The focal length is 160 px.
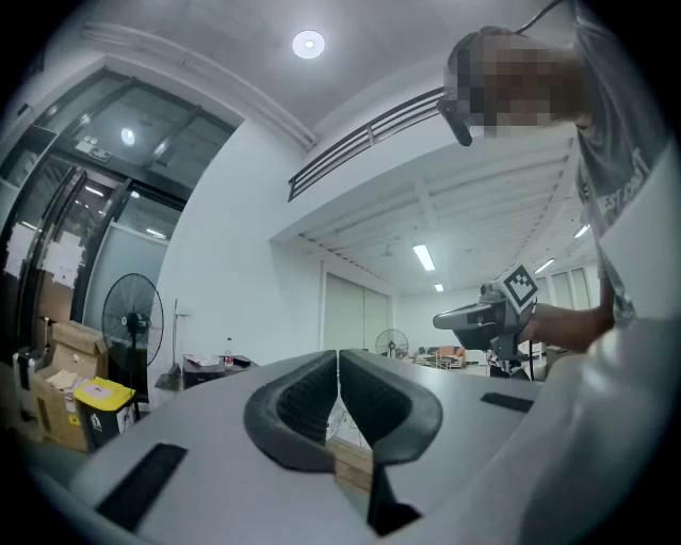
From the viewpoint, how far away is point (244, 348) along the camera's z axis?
5.407ft

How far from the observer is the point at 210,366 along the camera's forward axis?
89.3cm

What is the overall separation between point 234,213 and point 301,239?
1.084 meters

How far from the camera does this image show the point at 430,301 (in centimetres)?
522.6

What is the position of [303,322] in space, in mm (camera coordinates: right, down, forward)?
(-584, 787, 2422)

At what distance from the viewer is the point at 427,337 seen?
4.896 m

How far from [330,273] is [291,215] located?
157.4cm

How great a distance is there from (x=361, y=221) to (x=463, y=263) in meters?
2.758

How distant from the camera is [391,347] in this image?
3.483 m

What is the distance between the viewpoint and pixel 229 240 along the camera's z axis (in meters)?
1.741

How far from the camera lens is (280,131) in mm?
2656

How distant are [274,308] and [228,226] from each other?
123.6 cm

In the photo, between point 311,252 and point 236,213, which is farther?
point 311,252

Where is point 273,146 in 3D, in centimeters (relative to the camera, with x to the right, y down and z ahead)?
(-128.3, -242.3, 249.0)

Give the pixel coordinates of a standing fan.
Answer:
(131, 319)

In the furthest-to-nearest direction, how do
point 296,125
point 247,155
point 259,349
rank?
point 296,125, point 247,155, point 259,349

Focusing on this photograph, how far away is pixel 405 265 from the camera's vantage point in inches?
139.62

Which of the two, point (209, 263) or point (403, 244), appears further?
point (403, 244)
